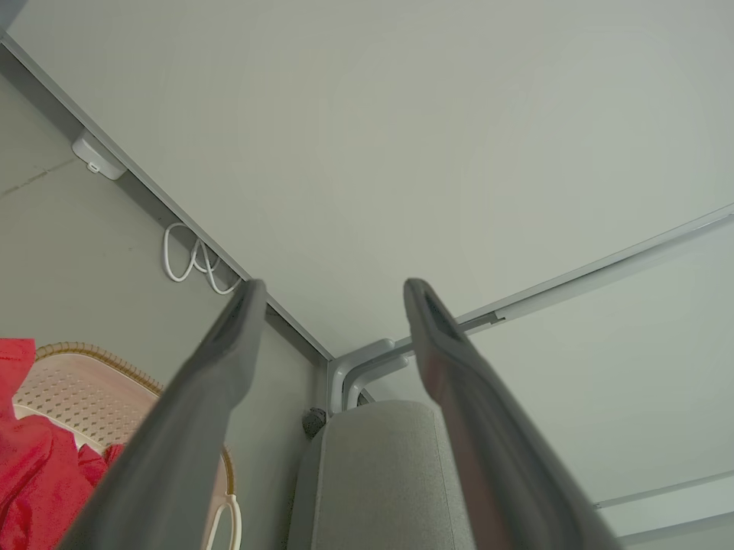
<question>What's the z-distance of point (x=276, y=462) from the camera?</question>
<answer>75.5 centimeters.</answer>
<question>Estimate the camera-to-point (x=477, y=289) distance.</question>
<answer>84.5 centimeters.</answer>
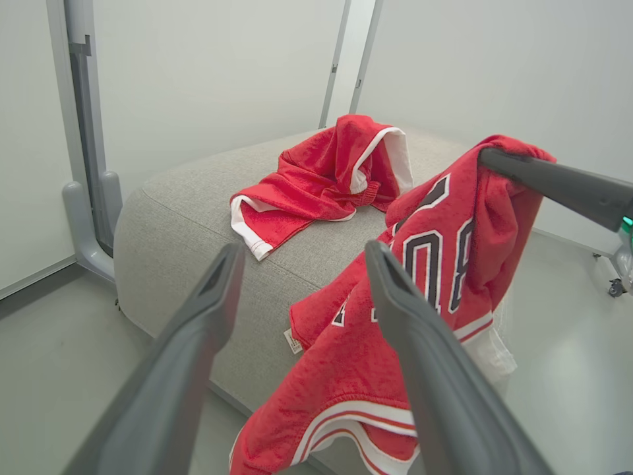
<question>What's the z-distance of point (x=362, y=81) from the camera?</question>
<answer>136.8 centimeters.</answer>
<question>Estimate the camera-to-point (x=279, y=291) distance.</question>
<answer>35.3 centimeters.</answer>
